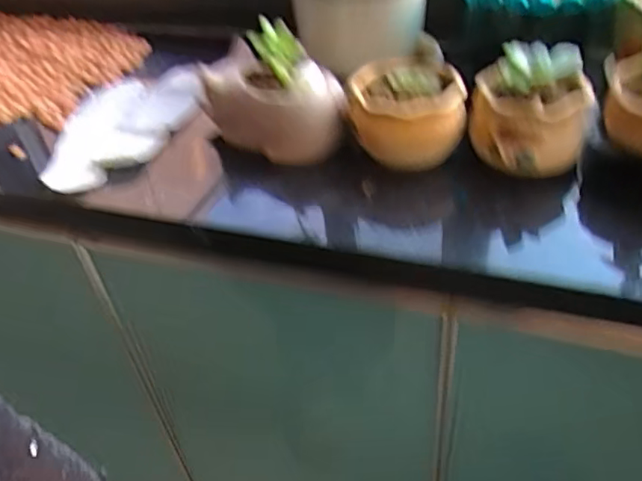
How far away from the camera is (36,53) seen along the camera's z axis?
2.504 feet

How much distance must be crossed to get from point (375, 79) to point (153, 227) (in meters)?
0.24

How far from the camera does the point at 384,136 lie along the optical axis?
0.49 m

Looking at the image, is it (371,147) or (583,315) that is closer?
(583,315)

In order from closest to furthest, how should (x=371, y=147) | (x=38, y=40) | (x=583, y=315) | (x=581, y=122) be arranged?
(x=583, y=315), (x=581, y=122), (x=371, y=147), (x=38, y=40)

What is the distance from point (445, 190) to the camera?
1.757 ft

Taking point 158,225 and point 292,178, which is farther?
point 292,178

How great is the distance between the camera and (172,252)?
0.53 metres

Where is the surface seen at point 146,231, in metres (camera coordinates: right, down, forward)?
(-0.154, -0.007, 0.520)

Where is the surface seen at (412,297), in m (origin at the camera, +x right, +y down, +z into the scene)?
(0.074, 0.046, 0.471)

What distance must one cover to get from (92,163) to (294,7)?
0.799 feet

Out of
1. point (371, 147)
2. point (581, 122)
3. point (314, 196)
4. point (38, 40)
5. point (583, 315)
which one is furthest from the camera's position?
point (38, 40)

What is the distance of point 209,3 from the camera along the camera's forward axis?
742 mm

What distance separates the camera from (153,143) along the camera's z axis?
0.60 m

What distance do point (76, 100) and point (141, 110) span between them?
102 mm

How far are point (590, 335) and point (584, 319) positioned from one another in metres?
0.02

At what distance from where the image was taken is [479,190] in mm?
528

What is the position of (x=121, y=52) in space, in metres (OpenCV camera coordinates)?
(-0.256, -0.241, 0.765)

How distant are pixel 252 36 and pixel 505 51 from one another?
20.6cm

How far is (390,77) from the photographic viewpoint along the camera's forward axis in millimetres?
535

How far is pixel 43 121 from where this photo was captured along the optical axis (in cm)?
64.1

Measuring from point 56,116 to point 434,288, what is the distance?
448 mm

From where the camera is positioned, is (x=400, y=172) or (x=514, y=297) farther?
(x=400, y=172)
